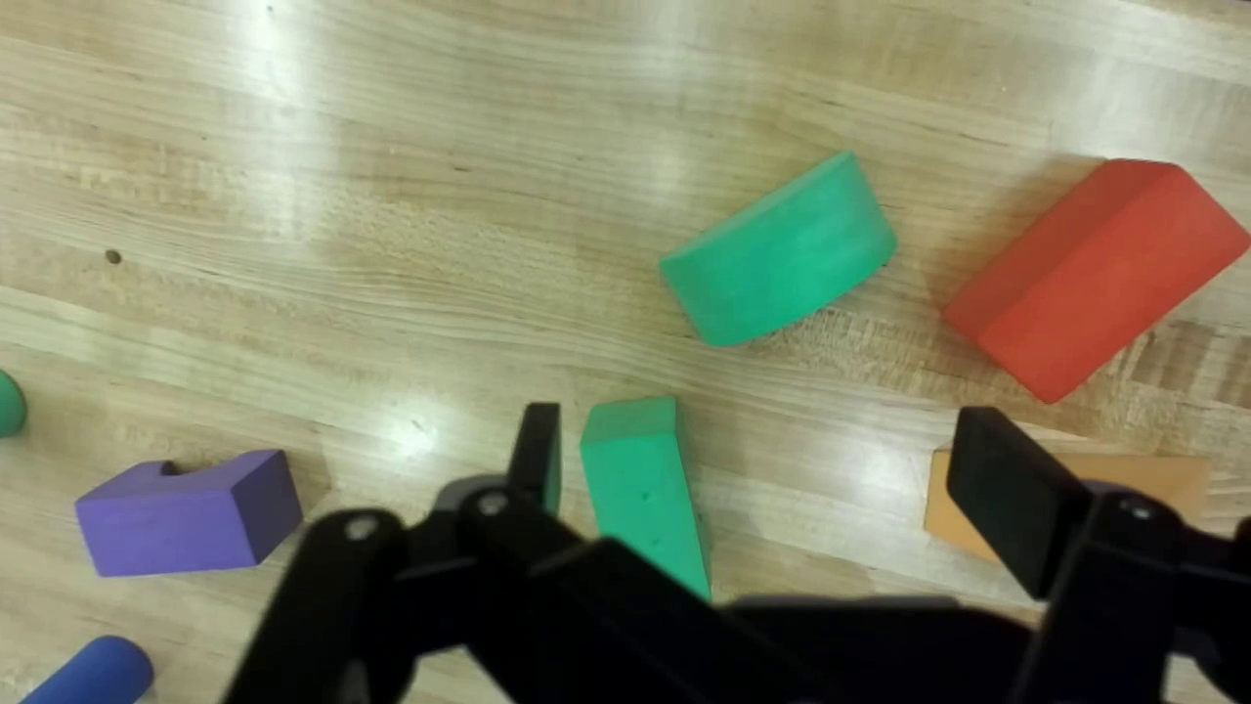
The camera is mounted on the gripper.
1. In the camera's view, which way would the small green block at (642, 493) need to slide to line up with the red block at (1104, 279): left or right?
Right
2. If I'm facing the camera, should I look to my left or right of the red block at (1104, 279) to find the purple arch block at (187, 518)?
Right
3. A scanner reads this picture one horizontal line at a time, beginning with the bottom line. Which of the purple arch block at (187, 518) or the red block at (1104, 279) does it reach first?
The purple arch block
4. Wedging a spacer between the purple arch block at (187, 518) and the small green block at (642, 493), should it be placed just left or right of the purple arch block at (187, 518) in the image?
Right
